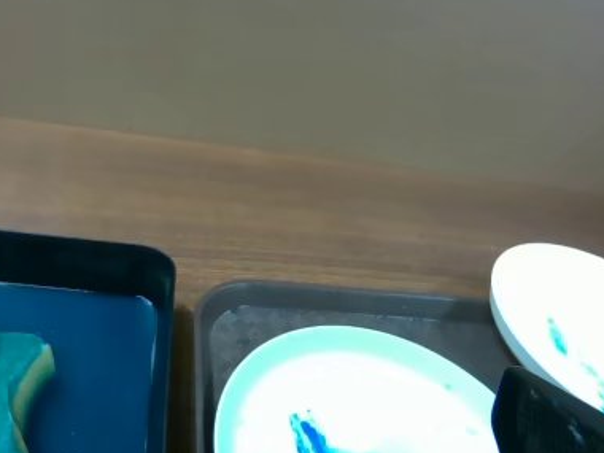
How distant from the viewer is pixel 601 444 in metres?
0.07

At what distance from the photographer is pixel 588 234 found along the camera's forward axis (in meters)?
0.64

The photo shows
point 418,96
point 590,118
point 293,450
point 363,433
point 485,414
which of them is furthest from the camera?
point 590,118

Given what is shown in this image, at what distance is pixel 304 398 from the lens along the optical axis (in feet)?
1.02

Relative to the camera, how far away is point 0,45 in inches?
19.71

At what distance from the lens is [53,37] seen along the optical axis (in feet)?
1.67

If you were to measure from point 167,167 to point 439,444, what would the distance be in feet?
1.19

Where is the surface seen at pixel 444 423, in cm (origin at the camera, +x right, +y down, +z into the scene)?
(8.4, 11.8, 32.5)

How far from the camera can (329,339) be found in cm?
33.9

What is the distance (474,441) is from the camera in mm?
318

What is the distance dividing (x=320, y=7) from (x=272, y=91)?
10.3cm

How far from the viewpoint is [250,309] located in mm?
371

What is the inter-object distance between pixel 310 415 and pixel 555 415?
236 millimetres

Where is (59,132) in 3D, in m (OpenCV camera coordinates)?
(-0.267, -0.103, 0.538)

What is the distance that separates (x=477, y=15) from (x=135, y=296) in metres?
0.48

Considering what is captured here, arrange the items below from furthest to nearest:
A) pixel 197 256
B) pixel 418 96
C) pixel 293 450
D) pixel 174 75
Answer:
pixel 418 96 > pixel 174 75 > pixel 197 256 > pixel 293 450

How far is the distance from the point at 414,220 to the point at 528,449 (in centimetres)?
48.1

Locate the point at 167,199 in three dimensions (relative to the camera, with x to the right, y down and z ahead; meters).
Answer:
(-0.128, -0.026, 0.478)

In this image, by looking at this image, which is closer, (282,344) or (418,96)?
(282,344)

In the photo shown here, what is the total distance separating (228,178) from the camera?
0.54 m

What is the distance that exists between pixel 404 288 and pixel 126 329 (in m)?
0.24

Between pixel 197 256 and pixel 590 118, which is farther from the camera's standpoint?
pixel 590 118

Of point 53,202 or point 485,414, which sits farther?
point 53,202
